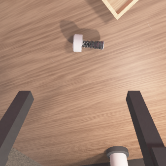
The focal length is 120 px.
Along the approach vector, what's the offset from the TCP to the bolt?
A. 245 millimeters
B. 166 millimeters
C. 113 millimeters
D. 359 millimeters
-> C
